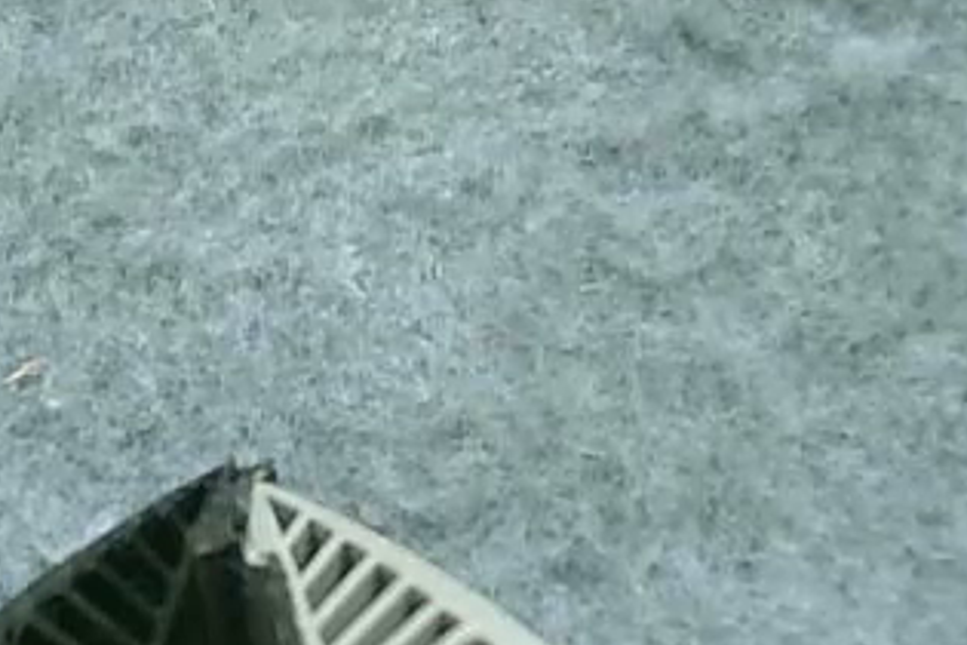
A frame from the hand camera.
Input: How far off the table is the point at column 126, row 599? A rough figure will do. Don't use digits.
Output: Four centimetres
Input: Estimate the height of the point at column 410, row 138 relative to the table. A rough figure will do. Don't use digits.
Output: Zero centimetres
